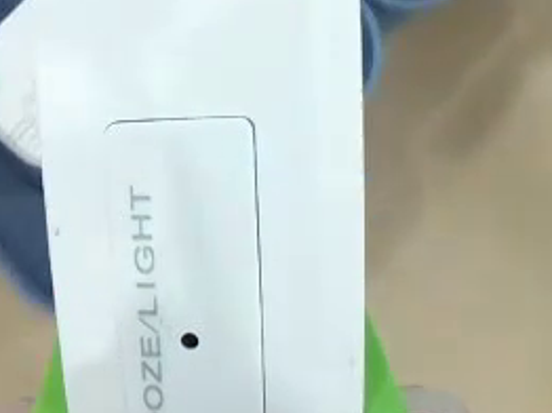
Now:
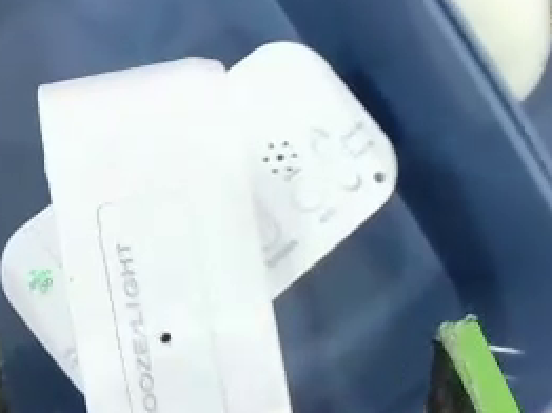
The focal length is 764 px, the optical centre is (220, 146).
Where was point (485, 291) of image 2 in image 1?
hidden
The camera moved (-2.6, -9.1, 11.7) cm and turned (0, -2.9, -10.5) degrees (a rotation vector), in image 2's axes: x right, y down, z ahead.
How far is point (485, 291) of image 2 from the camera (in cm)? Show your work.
Same point in image 1: hidden, so can't triangulate
Estimated depth ≈ 28.9 cm
